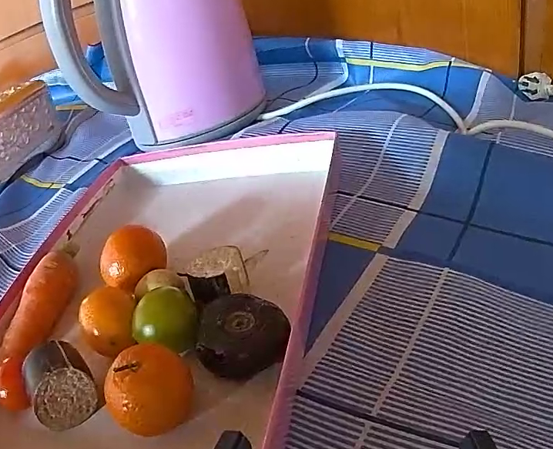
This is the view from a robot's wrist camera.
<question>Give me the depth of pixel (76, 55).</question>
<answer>It's 34.9 cm away.</answer>
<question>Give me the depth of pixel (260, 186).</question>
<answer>It's 34.1 cm away.</answer>
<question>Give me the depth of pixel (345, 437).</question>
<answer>It's 17.1 cm away.</answer>
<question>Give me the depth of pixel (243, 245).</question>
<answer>It's 28.6 cm away.</answer>
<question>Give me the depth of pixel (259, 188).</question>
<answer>It's 33.9 cm away.</answer>
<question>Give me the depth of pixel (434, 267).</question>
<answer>It's 24.7 cm away.</answer>
